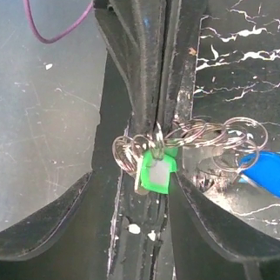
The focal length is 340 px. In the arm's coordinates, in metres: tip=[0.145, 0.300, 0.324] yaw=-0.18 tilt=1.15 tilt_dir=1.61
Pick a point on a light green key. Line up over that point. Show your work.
Light green key: pixel (156, 169)
Spot straight below the gripper: (149, 183)
Offset right in the image ≈ 0.003 m
Offset up in the image ≈ 0.008 m
Image right, in the arm's axes = (cos(yaw), sin(yaw)) = (cos(-0.18), sin(-0.18)) = (0.984, -0.179)
Image up, in the arm's axes = (-sin(yaw), cos(yaw)) = (0.179, 0.984)
Move = offset right · image right + offset up · image up = 0.003 · (0.984, -0.179) + 0.008 · (0.179, 0.984) = (0.004, 0.007) m
New position = tip + move = (0.145, 0.300) + (0.004, 0.007) = (0.149, 0.307) m
Length of the move = √(0.004² + 0.007²) = 0.008 m
Already lined up (within 0.02 m)? 0.008 < 0.02, so yes
